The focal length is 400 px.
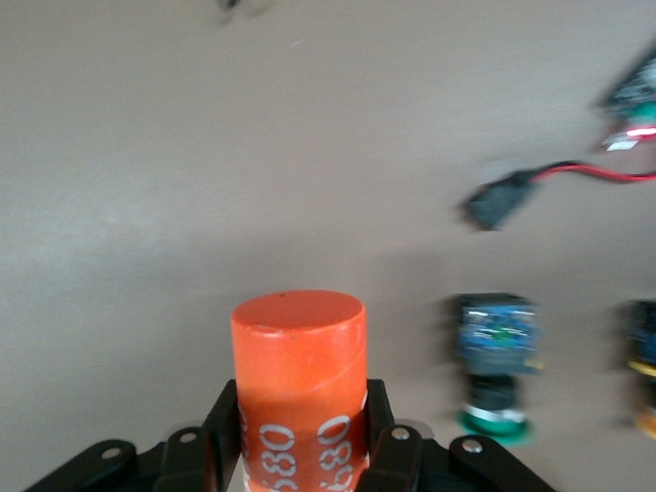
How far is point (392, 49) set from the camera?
216 millimetres

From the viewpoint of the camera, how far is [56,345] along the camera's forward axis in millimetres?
248

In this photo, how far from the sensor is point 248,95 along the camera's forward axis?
0.222 metres

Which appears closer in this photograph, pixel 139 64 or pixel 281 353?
pixel 281 353

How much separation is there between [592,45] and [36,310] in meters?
0.358

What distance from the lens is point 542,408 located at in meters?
0.244

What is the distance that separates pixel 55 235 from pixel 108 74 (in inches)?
3.94

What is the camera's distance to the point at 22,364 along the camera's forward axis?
0.250m

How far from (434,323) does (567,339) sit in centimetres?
8.1

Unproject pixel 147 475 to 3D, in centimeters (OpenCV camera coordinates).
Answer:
(-4.9, 6.0, 10.5)

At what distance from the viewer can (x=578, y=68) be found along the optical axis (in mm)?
214

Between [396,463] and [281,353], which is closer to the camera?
[396,463]

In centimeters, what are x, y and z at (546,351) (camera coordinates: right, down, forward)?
(13.1, 6.1, 23.9)

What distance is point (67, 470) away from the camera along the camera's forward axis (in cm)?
9.9

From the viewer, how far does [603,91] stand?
21.5 centimetres

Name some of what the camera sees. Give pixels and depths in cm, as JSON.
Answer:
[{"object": "cylinder", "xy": [300, 379], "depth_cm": 12.5}]

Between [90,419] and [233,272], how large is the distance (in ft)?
0.452

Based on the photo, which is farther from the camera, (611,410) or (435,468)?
(611,410)
